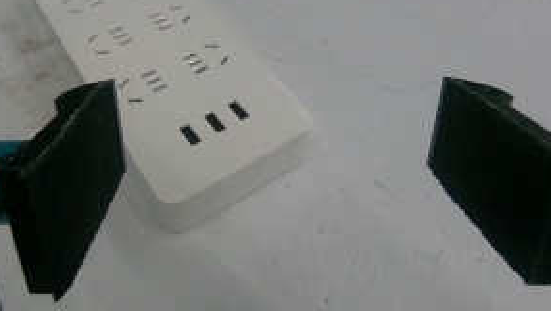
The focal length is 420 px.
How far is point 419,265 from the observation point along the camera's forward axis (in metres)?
0.205

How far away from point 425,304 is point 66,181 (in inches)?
6.65

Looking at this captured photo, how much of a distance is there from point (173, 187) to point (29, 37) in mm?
172

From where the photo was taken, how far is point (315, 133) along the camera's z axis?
9.54 inches

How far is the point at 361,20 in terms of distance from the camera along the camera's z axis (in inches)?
11.96

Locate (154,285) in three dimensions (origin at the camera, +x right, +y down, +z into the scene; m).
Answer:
(-0.054, 0.057, 0.185)

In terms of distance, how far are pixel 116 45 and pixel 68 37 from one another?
0.029 metres

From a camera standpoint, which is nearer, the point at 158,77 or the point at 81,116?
the point at 81,116

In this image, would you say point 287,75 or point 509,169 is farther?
point 287,75

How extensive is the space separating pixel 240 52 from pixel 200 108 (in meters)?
0.046

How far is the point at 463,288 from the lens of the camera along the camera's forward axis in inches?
7.91

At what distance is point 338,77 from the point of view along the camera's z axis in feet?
0.882

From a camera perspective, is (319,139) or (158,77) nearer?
(158,77)

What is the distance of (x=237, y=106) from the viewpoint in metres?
0.208

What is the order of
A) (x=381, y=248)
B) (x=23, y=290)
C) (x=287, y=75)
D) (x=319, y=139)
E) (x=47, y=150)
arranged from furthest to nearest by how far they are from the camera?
(x=287, y=75) → (x=319, y=139) → (x=381, y=248) → (x=23, y=290) → (x=47, y=150)

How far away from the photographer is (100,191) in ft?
0.312

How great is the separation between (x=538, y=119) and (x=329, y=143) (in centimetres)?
13.4

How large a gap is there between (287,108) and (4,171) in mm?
155

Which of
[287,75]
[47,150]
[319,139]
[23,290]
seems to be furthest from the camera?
[287,75]

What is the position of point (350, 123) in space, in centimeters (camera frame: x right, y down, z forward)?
(4.3, -1.9, 24.8)

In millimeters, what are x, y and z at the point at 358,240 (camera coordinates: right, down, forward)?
(39, 41, 208)

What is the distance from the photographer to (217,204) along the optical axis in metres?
0.200

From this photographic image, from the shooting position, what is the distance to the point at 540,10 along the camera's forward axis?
0.330 m
